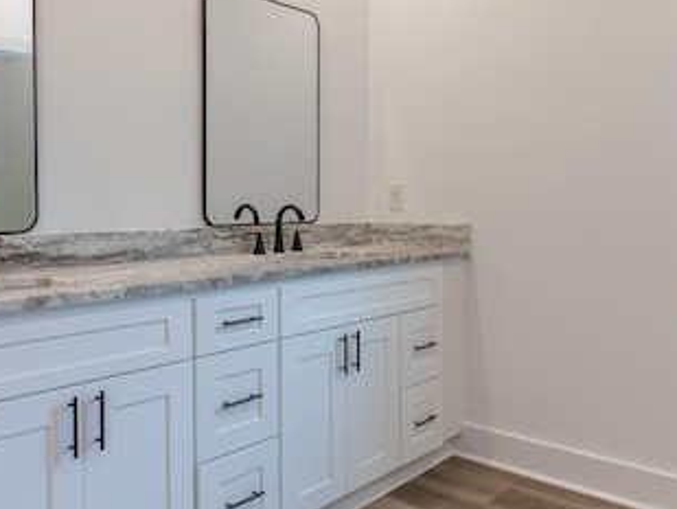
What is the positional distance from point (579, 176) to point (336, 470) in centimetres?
144

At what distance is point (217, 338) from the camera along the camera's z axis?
1.98 metres

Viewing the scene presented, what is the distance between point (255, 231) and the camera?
2763 millimetres

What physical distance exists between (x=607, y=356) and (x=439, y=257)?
0.77 m

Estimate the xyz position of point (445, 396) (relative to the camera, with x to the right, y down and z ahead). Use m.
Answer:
(0.48, 0.60, 2.91)

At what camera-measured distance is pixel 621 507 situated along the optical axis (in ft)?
8.24

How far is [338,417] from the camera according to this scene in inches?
94.1

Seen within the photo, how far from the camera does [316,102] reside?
3011mm

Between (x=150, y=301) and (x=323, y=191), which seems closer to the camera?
(x=150, y=301)

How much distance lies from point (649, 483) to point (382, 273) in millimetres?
1267

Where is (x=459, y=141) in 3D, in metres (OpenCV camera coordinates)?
(0.55, -0.52, 2.92)

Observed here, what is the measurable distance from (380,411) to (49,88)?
162cm

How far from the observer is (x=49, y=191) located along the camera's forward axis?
2.16 metres

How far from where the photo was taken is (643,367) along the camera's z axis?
247 cm

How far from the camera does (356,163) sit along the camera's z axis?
3219 mm

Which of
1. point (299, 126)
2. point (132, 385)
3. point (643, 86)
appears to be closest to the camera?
point (132, 385)

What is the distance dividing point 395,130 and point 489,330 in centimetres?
105

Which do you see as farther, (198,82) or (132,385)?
(198,82)

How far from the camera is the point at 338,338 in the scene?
2368 millimetres

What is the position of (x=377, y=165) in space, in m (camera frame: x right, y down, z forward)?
(0.21, -0.45, 3.25)

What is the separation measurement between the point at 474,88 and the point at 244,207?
3.72 feet

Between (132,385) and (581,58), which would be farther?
(581,58)

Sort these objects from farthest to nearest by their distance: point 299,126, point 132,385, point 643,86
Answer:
point 299,126 → point 643,86 → point 132,385
